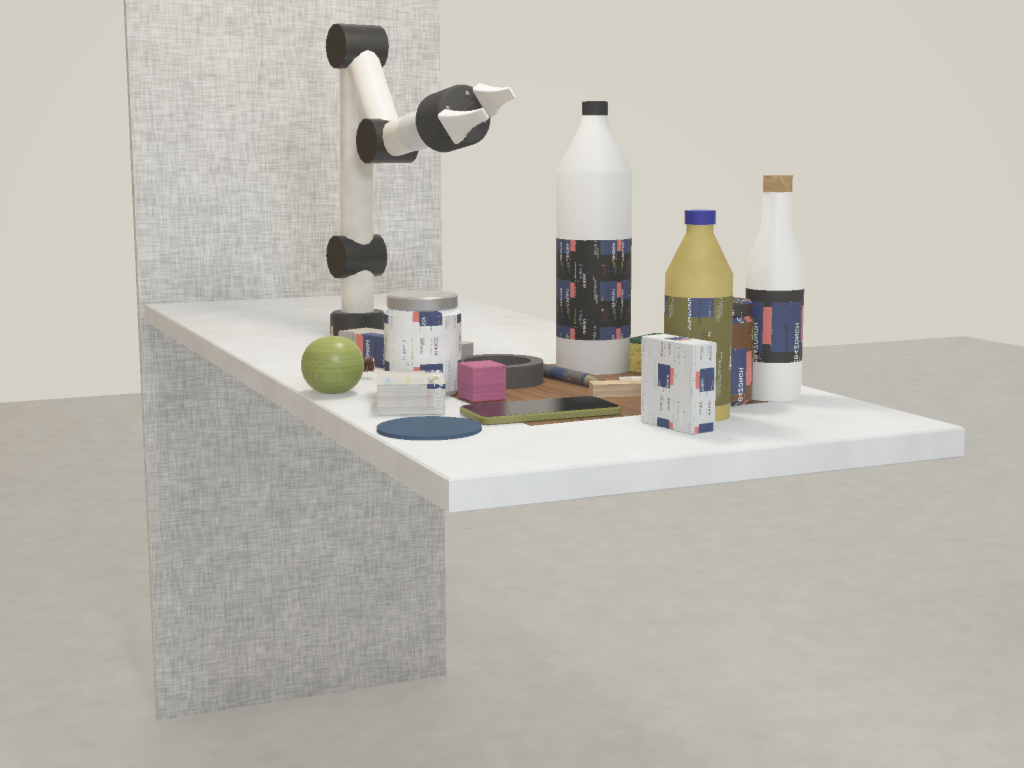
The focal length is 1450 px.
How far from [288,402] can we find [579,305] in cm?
34.8

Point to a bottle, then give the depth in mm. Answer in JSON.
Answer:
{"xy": [776, 297], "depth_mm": 1484}

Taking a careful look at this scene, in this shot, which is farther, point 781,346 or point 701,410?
point 781,346

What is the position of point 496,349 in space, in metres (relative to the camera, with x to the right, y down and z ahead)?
(-0.020, -0.045, 1.886)

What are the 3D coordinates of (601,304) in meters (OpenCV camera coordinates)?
(0.102, -0.091, 1.664)

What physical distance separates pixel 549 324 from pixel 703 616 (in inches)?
45.90

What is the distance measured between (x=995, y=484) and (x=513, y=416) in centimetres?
323.2

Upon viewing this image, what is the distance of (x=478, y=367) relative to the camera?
4.893ft

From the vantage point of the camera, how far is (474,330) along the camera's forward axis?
2078 mm

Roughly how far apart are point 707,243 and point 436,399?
0.304 metres

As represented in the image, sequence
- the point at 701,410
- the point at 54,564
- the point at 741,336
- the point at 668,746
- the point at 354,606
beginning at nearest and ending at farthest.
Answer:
the point at 701,410 → the point at 741,336 → the point at 668,746 → the point at 354,606 → the point at 54,564

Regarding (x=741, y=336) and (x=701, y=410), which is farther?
(x=741, y=336)

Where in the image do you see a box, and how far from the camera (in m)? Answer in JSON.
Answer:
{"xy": [411, 393], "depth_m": 1.428}

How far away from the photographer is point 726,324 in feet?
4.545

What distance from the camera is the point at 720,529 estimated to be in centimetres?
378.5

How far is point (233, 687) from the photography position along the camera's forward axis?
2587 millimetres

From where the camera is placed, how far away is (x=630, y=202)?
5.485ft

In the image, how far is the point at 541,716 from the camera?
2554mm

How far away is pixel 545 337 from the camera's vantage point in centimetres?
200.1
